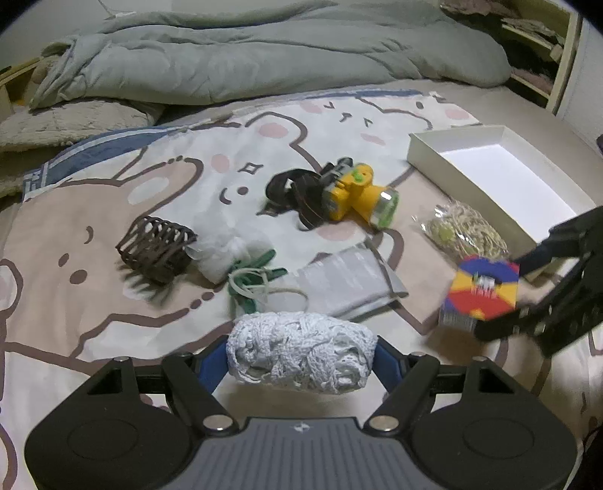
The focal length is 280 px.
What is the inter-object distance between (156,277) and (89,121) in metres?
0.43

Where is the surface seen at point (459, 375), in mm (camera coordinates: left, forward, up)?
(-55, 83, -36)

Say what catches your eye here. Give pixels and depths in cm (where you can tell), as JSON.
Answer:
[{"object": "grey packet", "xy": [351, 283], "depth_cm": 23.4}, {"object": "yellow headlamp", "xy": [354, 196], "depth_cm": 29.7}, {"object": "clear bag", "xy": [222, 256]}, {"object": "grey quilt", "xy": [264, 57], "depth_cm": 51.9}, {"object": "open white box", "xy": [501, 177], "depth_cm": 37.7}, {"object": "brown woven holder", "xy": [155, 249], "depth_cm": 24.3}]

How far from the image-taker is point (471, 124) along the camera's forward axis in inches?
19.83

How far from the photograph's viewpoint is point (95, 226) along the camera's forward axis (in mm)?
288

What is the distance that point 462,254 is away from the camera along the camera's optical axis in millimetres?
266

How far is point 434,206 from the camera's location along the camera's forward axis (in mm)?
329

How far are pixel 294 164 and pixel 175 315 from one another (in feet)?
0.85

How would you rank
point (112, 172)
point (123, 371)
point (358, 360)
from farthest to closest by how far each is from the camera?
point (112, 172)
point (358, 360)
point (123, 371)

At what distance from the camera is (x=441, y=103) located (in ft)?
1.76

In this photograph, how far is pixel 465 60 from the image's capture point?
2.028ft

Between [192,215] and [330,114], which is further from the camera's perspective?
[330,114]

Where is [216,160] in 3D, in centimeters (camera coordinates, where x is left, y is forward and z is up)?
(12.6, 38.2, 16.8)

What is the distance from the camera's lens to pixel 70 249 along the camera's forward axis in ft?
0.84

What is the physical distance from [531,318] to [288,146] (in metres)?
0.39

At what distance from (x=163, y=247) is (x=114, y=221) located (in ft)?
0.44

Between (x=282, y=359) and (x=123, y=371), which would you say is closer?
(x=123, y=371)

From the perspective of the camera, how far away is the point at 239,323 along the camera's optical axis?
0.13m
